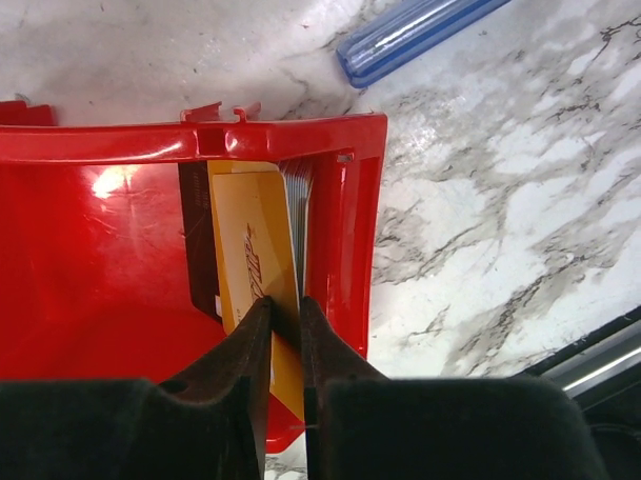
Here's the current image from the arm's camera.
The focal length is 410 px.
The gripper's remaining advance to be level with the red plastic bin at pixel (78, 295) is 4.1 centimetres.
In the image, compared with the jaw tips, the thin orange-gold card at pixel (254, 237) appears higher.
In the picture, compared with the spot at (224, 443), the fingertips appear higher.
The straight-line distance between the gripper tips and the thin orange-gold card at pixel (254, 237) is 2.9 centimetres.
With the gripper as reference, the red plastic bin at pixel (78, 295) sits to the left.
